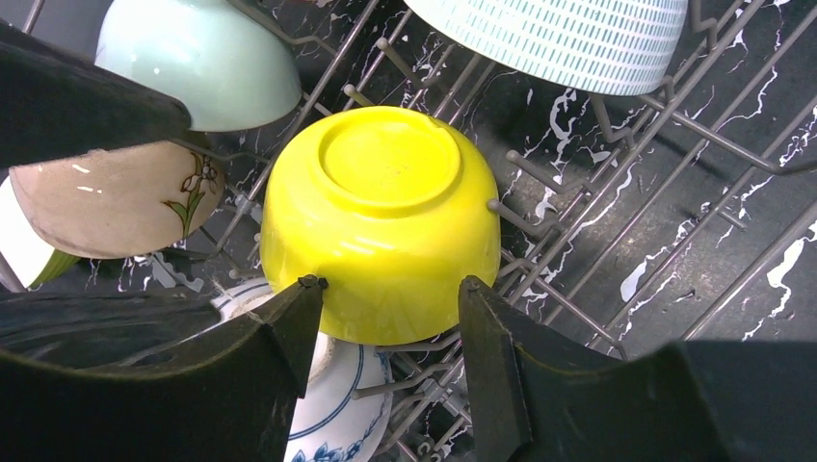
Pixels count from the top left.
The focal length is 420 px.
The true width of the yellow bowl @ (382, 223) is 9.4 centimetres.
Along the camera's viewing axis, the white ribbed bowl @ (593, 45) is 12.7 centimetres out.
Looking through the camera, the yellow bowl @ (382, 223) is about 14.8 centimetres away.
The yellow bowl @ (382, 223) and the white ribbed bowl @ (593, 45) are 8.8 centimetres apart.
